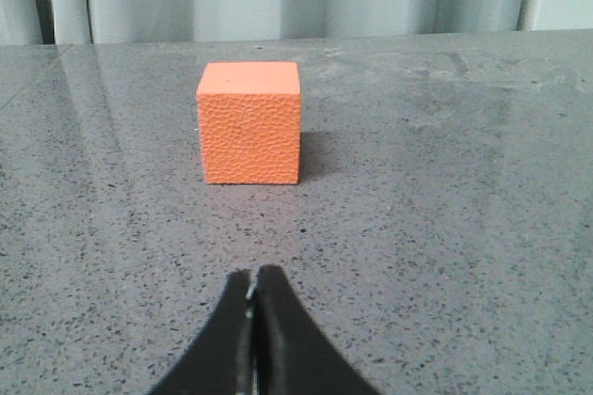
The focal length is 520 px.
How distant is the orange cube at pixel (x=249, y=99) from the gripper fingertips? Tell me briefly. The distance separating the orange cube at pixel (x=249, y=99) from the fingertips is 0.195 metres.
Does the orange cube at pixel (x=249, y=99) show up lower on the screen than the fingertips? No.
